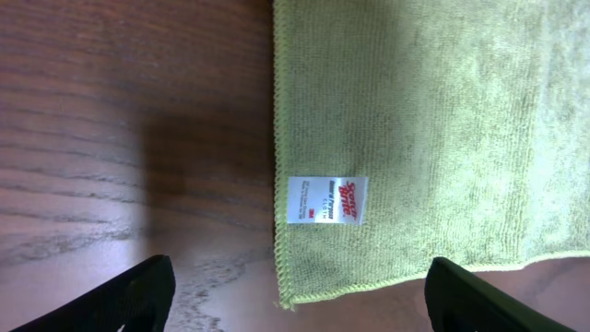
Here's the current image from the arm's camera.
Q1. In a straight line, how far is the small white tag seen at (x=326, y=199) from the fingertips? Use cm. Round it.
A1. 5

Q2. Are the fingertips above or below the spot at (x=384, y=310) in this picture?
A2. above

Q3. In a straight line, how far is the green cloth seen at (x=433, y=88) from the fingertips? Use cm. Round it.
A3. 11

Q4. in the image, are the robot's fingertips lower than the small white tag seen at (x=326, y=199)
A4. yes

